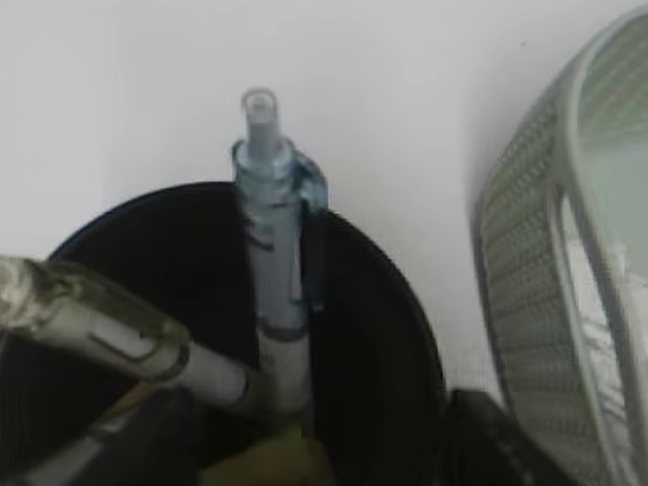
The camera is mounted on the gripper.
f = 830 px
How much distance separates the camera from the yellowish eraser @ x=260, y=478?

0.188 meters

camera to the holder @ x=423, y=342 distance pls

0.160 meters

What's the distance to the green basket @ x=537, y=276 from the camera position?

0.209 meters

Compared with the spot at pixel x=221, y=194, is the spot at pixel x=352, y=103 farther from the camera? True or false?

true

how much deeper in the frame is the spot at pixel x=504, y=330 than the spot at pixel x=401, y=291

0.083 meters

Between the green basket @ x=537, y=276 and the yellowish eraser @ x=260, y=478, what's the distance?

0.084 meters

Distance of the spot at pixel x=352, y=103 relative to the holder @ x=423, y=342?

0.132 meters

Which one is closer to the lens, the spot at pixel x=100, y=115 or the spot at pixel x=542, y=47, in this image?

the spot at pixel x=100, y=115

